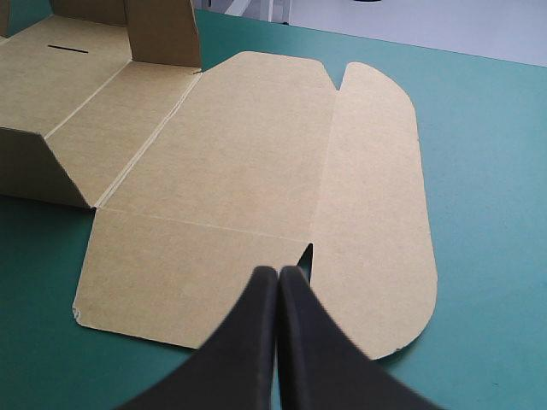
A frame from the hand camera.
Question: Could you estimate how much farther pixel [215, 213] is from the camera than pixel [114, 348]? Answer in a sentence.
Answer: Taking pixel [114, 348] as the reference, pixel [215, 213] is farther away by 9.6 cm.

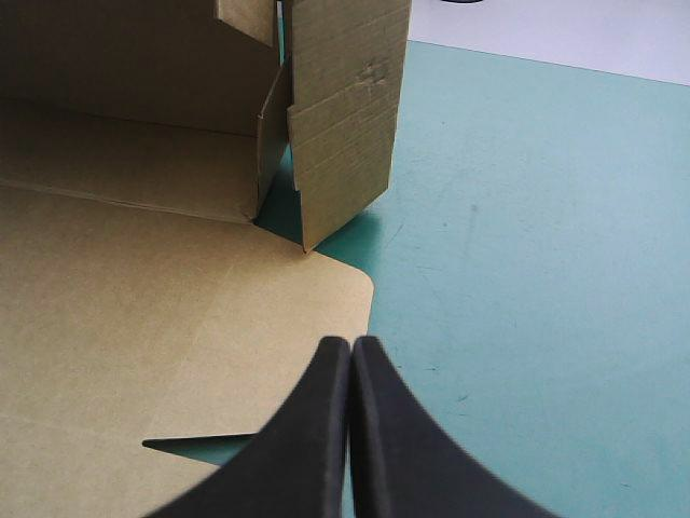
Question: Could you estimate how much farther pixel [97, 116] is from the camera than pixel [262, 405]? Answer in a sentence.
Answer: Taking pixel [262, 405] as the reference, pixel [97, 116] is farther away by 21.0 cm.

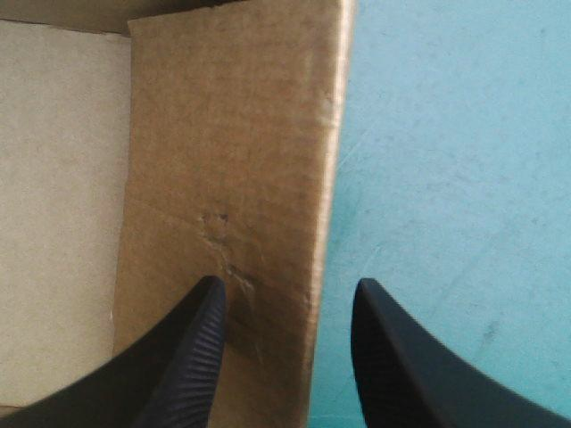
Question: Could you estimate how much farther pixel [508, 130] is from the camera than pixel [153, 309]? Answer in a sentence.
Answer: Taking pixel [153, 309] as the reference, pixel [508, 130] is farther away by 3.7 cm.

